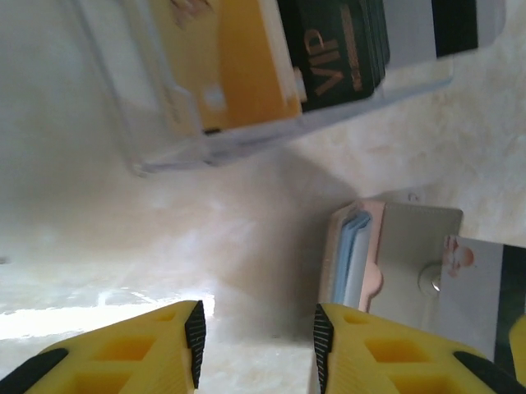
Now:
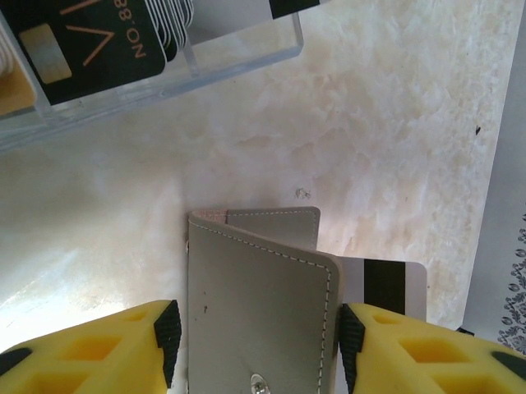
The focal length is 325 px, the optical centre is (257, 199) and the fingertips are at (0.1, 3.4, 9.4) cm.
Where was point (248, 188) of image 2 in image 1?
[371, 188]
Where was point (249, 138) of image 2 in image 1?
[376, 146]
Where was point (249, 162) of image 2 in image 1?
[374, 166]
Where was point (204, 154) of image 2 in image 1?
[342, 157]
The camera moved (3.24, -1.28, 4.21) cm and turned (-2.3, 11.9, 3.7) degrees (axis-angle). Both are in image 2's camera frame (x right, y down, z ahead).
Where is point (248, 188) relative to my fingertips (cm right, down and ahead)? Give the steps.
Match in image 1: (371, 188)
Lens distortion: small
Without the rotation = (371, 188) rotated by (2.3, -11.9, -3.7) degrees = (298, 171)
Disparity in x = 298 - 248 = 50 px
Pixels from centre = 298 - 257 = 41 px
Depth = (focal length × move right - pixels from centre × move ahead) / disparity = (325 × 3.24 - 41 × 4.21) / 50 = (1053 - 172.61) / 50 = 880.39 / 50 = 17.6 cm
Right of the camera = (x - centre x) × depth / focal length = (248 - 257) × 17.6 / 325 = -0.5 cm
Down from the camera = (y - centre y) × depth / focal length = (188 - 199) × 17.6 / 325 = -0.6 cm
Offset = (right, down, depth) - fingertips = (-0.5, -0.6, 17.6) - (0.1, 3.4, 9.4) = (-0.6, -4.0, 8.2) cm
Would the fingertips close on that exact spot? no
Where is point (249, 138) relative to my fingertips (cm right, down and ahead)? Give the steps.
Match in image 1: (376, 146)
Lens distortion: small
Without the rotation = (376, 146) rotated by (2.3, -11.9, -3.7) degrees = (301, 130)
Disparity in x = 301 - 249 = 52 px
Pixels from centre = 301 - 257 = 44 px
Depth = (focal length × move right - pixels from centre × move ahead) / disparity = (325 × 3.24 - 44 × 4.21) / 52 = (1053 - 185.24) / 52 = 867.76 / 52 = 16.7 cm
Right of the camera = (x - centre x) × depth / focal length = (249 - 257) × 16.7 / 325 = -0.4 cm
Down from the camera = (y - centre y) × depth / focal length = (138 - 199) × 16.7 / 325 = -3.1 cm
Offset = (right, down, depth) - fingertips = (-0.4, -3.1, 16.7) - (0.1, 3.4, 9.4) = (-0.5, -6.5, 7.3) cm
Would the fingertips close on that exact spot? no
